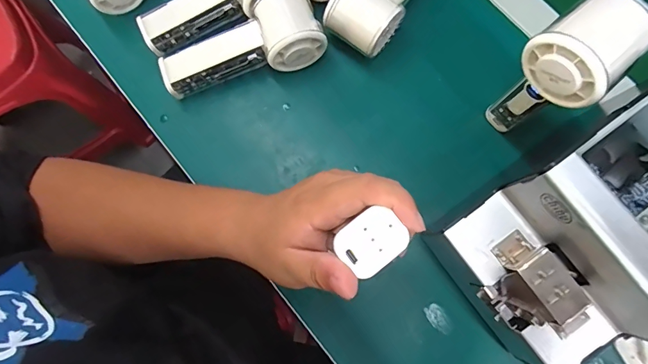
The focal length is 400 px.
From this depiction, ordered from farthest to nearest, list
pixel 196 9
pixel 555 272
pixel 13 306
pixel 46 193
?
pixel 196 9 > pixel 46 193 > pixel 555 272 > pixel 13 306

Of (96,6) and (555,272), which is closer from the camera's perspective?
(555,272)

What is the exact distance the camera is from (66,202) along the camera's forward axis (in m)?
0.313

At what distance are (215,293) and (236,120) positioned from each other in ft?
0.526

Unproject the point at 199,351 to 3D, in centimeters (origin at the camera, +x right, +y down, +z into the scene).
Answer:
(-9.7, 13.0, 31.9)

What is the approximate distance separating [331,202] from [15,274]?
0.182 m

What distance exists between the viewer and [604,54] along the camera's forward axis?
0.819ft

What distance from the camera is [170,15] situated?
1.242ft

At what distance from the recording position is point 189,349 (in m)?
0.308

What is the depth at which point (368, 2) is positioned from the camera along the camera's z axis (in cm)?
37.3

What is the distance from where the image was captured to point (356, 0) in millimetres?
368

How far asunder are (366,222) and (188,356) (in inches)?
7.03

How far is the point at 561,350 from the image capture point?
280mm

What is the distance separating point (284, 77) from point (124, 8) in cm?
19.1

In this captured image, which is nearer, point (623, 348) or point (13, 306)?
point (13, 306)

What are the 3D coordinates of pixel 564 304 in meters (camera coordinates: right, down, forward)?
(0.153, 0.077, 0.262)

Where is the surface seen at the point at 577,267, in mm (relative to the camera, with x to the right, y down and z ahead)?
(176, 59, 284)

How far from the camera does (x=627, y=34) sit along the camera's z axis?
0.813 ft

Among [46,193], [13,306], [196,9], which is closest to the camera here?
[13,306]

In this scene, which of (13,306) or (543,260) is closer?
(13,306)

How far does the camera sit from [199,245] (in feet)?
0.982

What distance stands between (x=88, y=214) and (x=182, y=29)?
0.198 metres

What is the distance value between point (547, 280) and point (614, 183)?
4.99 inches
